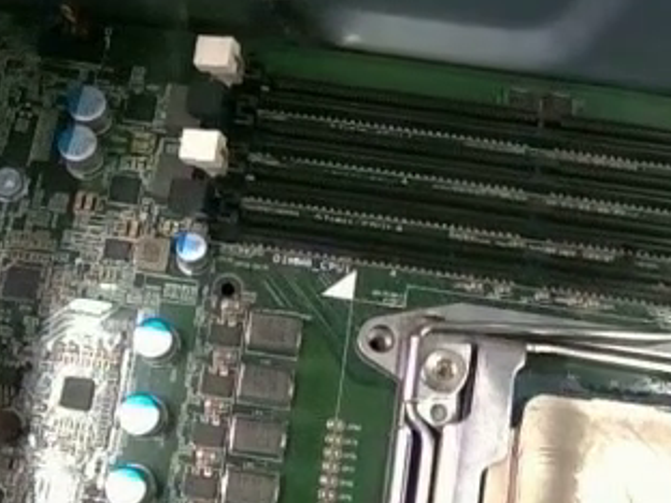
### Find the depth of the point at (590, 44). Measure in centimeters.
18.2 centimeters.

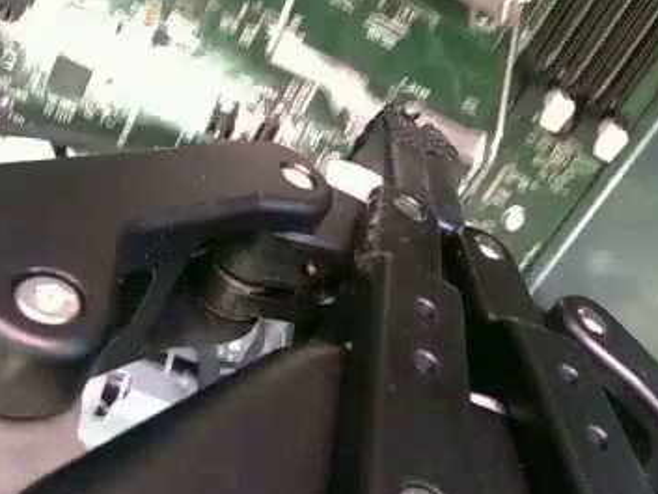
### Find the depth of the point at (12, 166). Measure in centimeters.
8.3 centimeters.

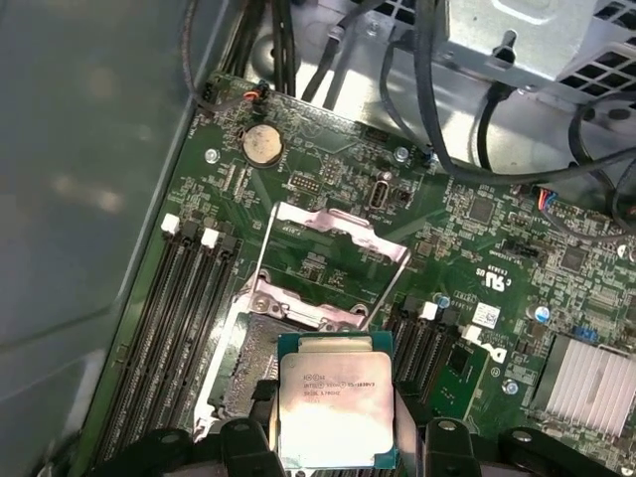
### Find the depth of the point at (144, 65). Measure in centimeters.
14.9 centimeters.

